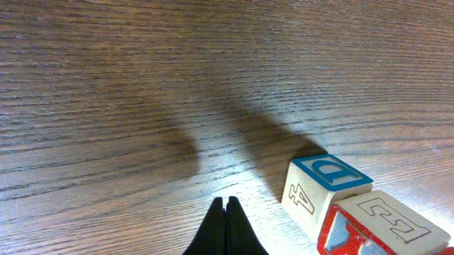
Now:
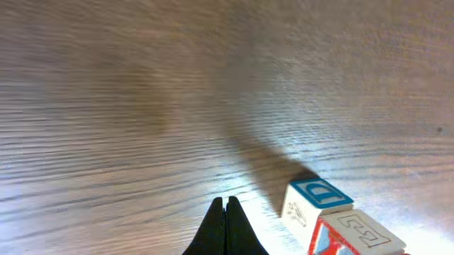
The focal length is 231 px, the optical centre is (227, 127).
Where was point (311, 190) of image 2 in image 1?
[319, 168]
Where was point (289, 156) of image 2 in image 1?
[291, 126]
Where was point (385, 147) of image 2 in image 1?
[404, 116]
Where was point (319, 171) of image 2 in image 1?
[327, 146]
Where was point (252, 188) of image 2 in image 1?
[245, 167]
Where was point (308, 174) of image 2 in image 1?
[314, 149]
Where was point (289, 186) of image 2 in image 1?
[291, 164]
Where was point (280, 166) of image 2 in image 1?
[280, 140]
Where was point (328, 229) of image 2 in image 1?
[346, 218]
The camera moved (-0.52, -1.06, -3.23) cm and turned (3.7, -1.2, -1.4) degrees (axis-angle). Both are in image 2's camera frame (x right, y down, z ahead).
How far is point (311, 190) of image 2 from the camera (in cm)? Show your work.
In image 1: (319, 168)
Lens distortion: small
Without the rotation = (319, 168) rotated by (-3.7, 1.2, 1.4) degrees = (325, 186)
Disparity in x = 325 - 311 = 14 px
Pixels from centre = 325 - 227 = 98 px
Depth = (focal length · move right - pixels from centre · move ahead) / disparity = (231 · (-0.52) - 98 · (-3.23)) / 14 = (-120.12 - (-316.54)) / 14 = 196.42 / 14 = 14.0 cm
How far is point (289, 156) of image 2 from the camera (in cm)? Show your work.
In image 1: (291, 126)
Lens distortion: small
Without the rotation = (291, 126) rotated by (-3.7, 1.2, 1.4) degrees = (296, 143)
Disparity in y = 143 - 156 = -13 px
Pixels from centre = 143 - 127 = 16 px
Depth = (focal length · move down - pixels from centre · move ahead) / disparity = (231 · (-1.06) - 16 · (-3.23)) / (-13) = (-244.86 - (-51.68)) / (-13) = -193.18 / (-13) = 14.9 cm
